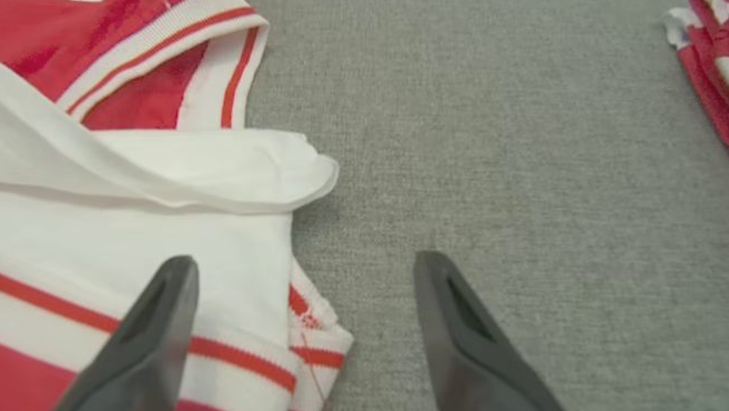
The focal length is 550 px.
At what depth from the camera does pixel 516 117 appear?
195 millimetres

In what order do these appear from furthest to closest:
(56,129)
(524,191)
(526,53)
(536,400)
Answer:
1. (526,53)
2. (524,191)
3. (56,129)
4. (536,400)

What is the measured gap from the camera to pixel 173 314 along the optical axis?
0.283 ft

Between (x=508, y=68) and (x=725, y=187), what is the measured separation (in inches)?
3.14

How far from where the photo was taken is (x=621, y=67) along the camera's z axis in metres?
0.220

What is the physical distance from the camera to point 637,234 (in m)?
0.162

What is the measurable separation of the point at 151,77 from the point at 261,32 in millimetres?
51

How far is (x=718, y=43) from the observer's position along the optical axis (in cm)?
19.9

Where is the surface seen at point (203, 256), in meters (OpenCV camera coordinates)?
(-0.041, 0.013, 0.135)

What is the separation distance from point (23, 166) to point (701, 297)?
18.0 centimetres

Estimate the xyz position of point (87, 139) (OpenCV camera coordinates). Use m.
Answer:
(-0.072, -0.018, 0.136)

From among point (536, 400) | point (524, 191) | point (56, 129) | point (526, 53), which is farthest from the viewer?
point (526, 53)

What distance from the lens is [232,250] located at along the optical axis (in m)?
0.138

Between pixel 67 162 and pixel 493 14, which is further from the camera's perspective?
pixel 493 14

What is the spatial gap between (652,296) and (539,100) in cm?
8.0

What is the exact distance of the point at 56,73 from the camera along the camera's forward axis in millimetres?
185

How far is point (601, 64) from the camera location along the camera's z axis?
0.722ft

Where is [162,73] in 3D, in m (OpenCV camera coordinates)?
(-0.073, -0.048, 0.193)

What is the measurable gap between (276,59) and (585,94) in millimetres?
113

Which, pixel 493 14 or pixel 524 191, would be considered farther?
pixel 493 14

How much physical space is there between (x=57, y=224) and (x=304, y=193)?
6.6cm

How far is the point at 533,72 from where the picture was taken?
214 millimetres
